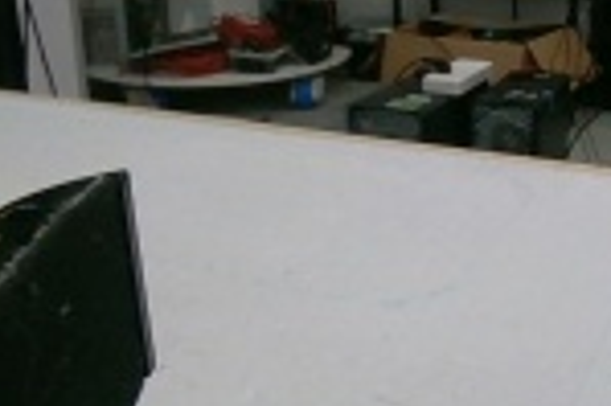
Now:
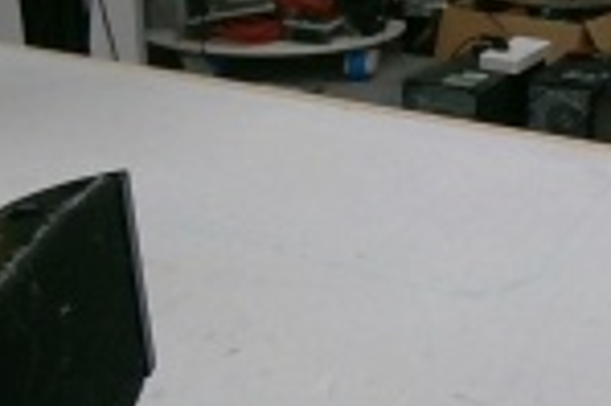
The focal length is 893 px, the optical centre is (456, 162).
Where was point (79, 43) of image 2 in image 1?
[17, 79]
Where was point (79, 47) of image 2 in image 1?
[17, 83]
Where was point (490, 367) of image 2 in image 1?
[410, 369]
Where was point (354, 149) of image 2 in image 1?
[286, 171]
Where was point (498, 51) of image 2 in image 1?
[440, 73]
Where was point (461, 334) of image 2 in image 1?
[383, 340]
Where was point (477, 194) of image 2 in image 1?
[404, 209]
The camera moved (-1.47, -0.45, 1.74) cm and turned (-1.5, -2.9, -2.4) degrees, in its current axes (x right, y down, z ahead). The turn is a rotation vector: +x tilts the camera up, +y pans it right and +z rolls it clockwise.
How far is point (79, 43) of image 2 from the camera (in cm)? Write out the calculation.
In image 1: (17, 79)
Lens distortion: small
Corrected for the turn = (17, 79) rotated by (1.5, 2.9, 2.4) degrees = (75, 41)
Disparity in x = 75 - 79 = -4 px, too small to triangulate
Depth ≈ 150.0 cm
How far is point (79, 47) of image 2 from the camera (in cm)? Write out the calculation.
In image 1: (17, 83)
Lens distortion: small
Corrected for the turn = (17, 83) rotated by (1.5, 2.9, 2.4) degrees = (75, 44)
Disparity in x = 75 - 79 = -4 px, too small to triangulate
Depth ≈ 151.1 cm
